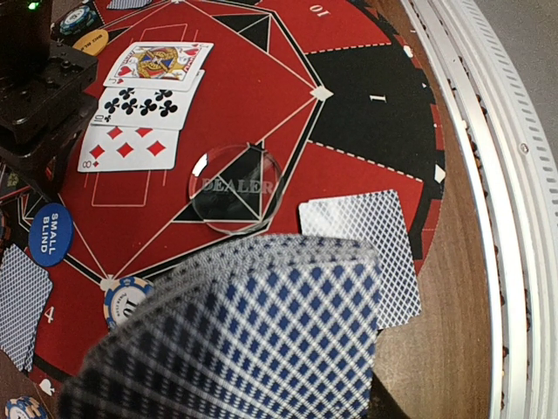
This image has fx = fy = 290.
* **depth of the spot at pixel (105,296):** 16.6 centimetres.
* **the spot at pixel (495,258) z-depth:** 18.4 centimetres.
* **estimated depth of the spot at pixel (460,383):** 16.1 centimetres.
